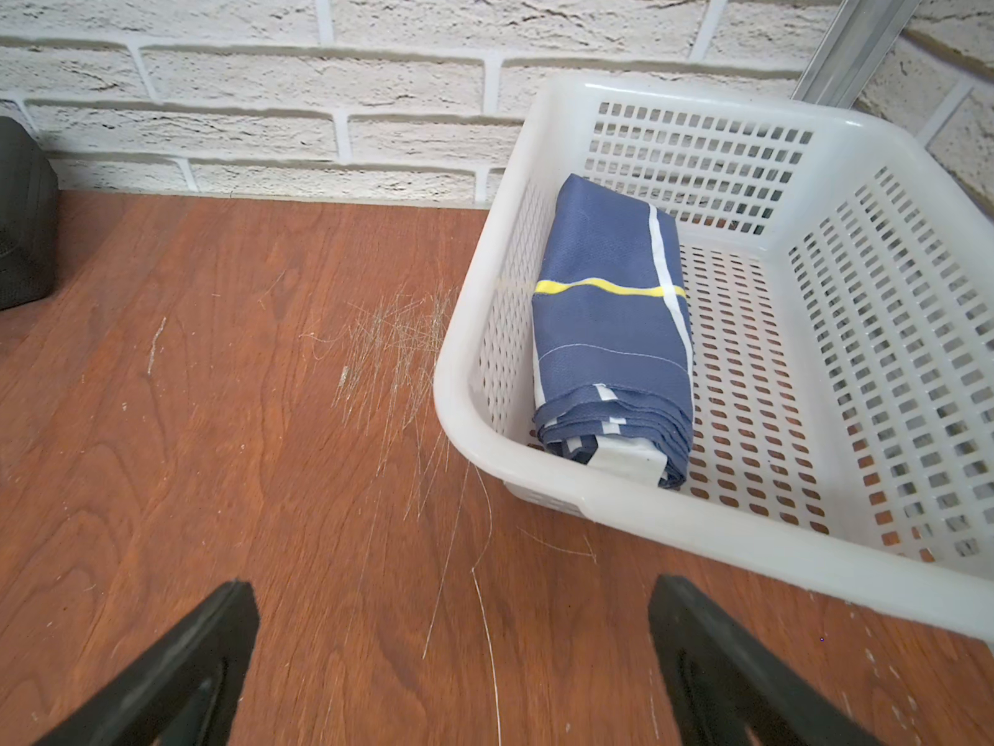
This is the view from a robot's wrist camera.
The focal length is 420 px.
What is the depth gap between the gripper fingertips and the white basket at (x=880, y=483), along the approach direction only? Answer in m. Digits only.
0.122
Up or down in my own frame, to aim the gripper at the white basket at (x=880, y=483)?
down
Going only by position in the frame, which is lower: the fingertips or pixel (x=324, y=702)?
Pixel (x=324, y=702)
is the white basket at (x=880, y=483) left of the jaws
No
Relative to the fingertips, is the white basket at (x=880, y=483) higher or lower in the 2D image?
Higher
